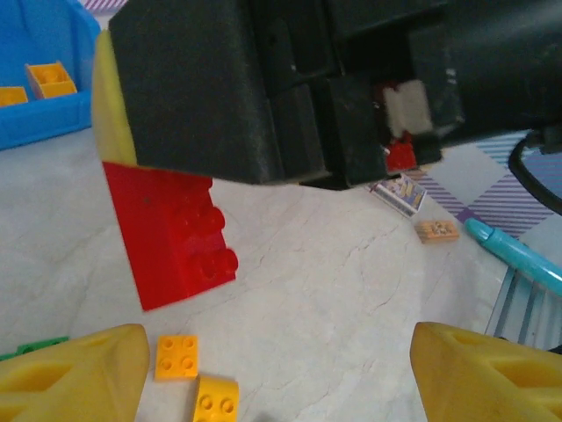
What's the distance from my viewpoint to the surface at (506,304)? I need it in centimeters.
45.7
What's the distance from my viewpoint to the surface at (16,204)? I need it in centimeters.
31.6
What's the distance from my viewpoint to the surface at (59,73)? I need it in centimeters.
37.4
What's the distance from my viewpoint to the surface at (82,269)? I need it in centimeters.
30.2
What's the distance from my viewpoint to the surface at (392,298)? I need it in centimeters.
39.9
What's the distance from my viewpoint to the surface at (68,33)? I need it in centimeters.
36.2
